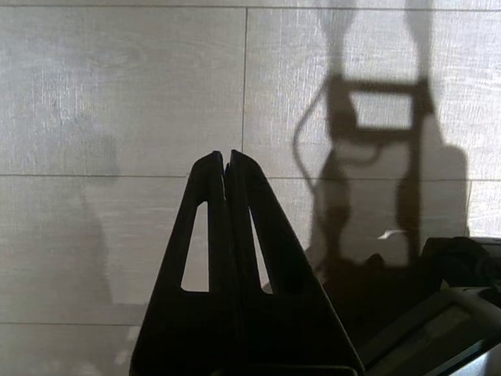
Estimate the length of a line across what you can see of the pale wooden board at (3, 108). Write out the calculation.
Physical size: about 19.1 cm
Edges: (3, 173), (5, 8)
Apparent size = sqrt((5 - 3)^2 + (173 - 8)^2) = 165 px
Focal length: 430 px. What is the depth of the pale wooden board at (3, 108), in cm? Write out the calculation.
Depth = focal length * physical size / apparent size = 430 * 19.1 / 165 = 49.8 cm
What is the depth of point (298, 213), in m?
0.526
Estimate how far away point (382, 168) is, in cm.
51.5
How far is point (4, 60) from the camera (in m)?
0.495
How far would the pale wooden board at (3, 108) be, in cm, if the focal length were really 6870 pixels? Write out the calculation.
Depth = focal length * physical size / apparent size = 6870 * 19.1 / 165 = 795.3 cm
